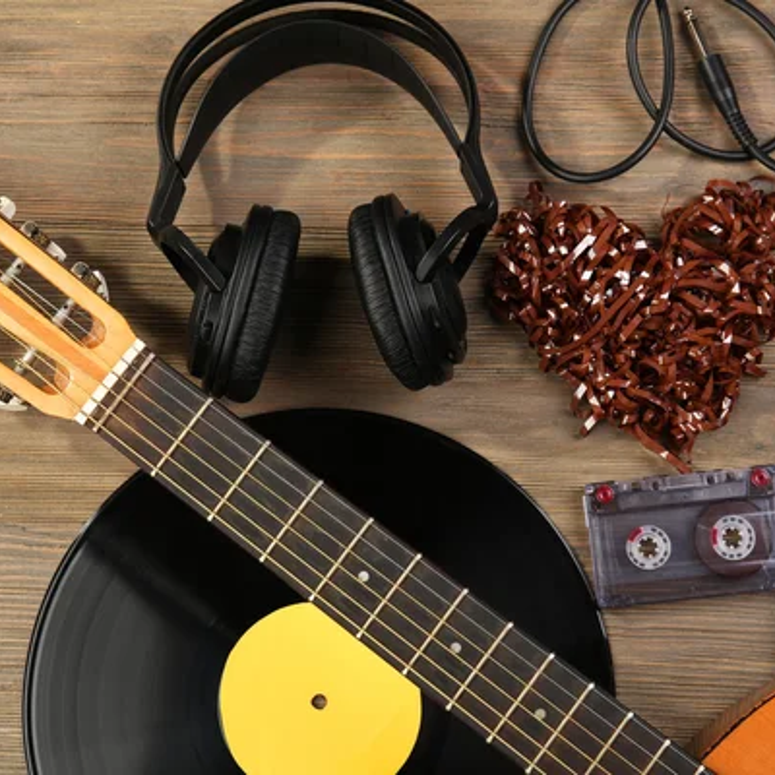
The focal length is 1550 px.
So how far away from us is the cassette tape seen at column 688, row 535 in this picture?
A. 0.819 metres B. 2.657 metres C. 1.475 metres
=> A. 0.819 metres
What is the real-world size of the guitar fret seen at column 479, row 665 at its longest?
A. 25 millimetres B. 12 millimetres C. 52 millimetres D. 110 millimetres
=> C. 52 millimetres
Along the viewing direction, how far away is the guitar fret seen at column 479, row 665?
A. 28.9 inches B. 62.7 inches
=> A. 28.9 inches
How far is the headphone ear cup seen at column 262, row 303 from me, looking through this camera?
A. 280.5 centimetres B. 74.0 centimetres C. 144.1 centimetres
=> B. 74.0 centimetres
